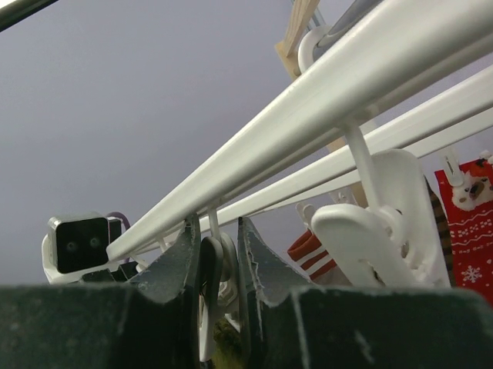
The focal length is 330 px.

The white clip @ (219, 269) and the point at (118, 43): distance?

683 millimeters.

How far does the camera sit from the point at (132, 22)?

666 millimeters.

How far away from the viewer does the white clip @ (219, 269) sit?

119 millimeters.

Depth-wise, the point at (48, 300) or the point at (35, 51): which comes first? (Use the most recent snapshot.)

The point at (48, 300).

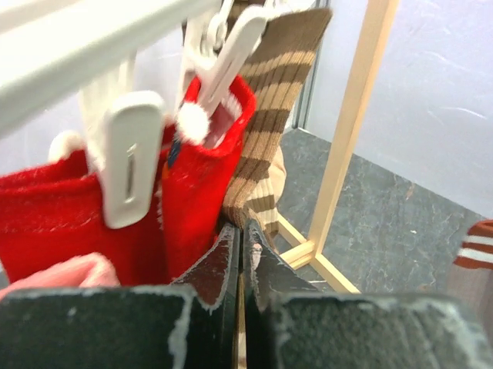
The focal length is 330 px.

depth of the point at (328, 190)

425 millimeters.

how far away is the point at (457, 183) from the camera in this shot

678 millimeters.

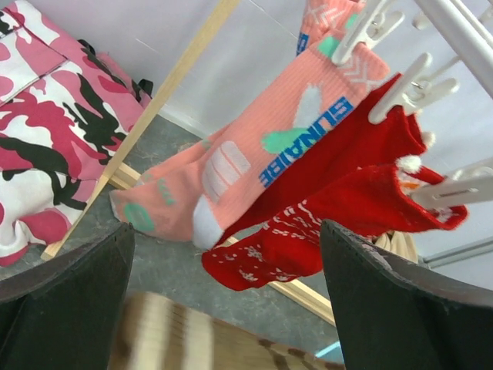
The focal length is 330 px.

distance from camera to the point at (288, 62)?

526 millimeters.

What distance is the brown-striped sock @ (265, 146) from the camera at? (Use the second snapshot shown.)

136 millimeters.

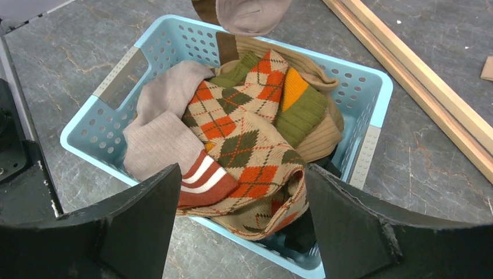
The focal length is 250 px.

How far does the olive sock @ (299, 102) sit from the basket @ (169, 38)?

210 millimeters.

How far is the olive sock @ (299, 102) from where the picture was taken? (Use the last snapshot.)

251 millimeters.

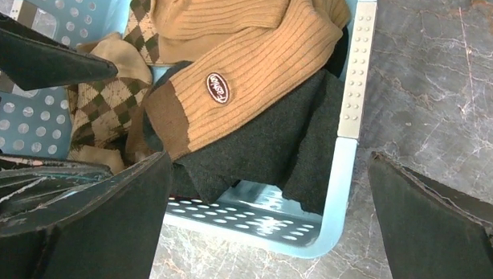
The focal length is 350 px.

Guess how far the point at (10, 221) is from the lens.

84 millimeters.

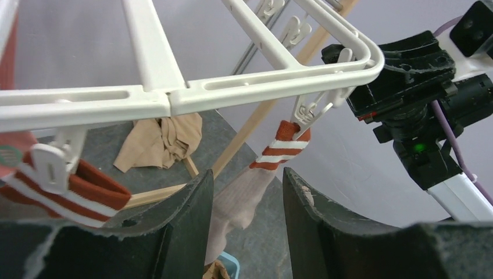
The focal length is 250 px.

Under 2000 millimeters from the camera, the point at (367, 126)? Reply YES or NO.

YES.

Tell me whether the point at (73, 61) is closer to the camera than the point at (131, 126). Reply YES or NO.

YES.

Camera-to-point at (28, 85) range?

497 millimeters.

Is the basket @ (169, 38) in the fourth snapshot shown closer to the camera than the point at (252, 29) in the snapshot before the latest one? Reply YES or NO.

NO.

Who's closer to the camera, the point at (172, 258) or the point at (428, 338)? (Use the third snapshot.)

The point at (428, 338).

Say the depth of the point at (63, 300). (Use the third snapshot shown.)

82 millimeters.

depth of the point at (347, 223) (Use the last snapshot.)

68 millimeters.

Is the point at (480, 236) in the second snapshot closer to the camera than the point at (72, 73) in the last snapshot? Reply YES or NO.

YES.

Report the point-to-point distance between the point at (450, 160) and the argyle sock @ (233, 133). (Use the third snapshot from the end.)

258 millimeters.

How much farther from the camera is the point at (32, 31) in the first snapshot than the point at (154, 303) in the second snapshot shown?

606 millimeters.

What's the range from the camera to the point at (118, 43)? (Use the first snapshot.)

666 millimeters.

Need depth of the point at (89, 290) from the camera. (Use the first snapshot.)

33 millimeters.

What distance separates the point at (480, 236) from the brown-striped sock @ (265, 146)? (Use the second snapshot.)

247 millimeters.

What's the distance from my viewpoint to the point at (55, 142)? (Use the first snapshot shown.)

667 millimeters.

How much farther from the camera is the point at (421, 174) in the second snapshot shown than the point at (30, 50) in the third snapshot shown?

303 millimeters.

